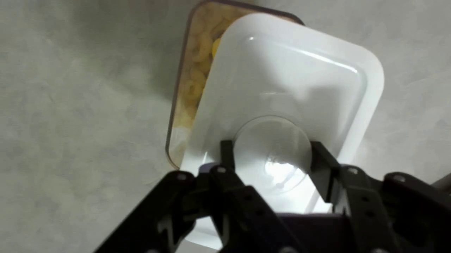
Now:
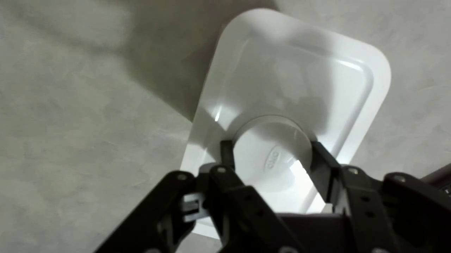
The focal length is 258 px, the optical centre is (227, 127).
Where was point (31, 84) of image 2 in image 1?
[73, 92]
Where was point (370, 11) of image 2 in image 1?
[344, 14]
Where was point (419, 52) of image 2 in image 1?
[400, 47]
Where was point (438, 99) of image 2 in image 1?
[433, 92]
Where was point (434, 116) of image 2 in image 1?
[433, 110]
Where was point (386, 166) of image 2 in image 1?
[393, 166]
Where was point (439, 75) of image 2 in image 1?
[428, 68]
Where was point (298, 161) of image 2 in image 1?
moved
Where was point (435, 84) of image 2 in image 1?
[426, 77]
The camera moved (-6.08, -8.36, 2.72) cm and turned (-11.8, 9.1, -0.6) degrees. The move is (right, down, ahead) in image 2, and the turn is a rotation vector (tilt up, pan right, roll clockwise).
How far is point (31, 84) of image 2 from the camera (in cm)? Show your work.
Match in image 1: (73, 92)
Lens distortion: small
Corrected for the turn = (73, 92) rotated by (11.8, -9.1, 0.6) degrees = (0, 25)
Disparity in y = 25 - 84 = -59 px
Pixels from centre = 25 - 127 = -102 px
Depth = (focal length · move down - pixels from centre · move ahead) / disparity = (258 · (-8.36) - (-102) · 2.72) / (-59) = (-2156.88 - (-277.44)) / (-59) = -1879.44 / (-59) = 31.9 cm
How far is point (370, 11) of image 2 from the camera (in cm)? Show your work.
Match in image 1: (344, 14)
Lens distortion: small
Corrected for the turn = (344, 14) rotated by (11.8, -9.1, 0.6) degrees = (309, -46)
Disparity in x = 309 - 370 = -61 px
Pixels from centre = 309 - 227 = 82 px
Depth = (focal length · move right - pixels from centre · move ahead) / disparity = (258 · (-6.08) - 82 · 2.72) / (-61) = (-1568.64 - 223.04) / (-61) = -1791.68 / (-61) = 29.4 cm
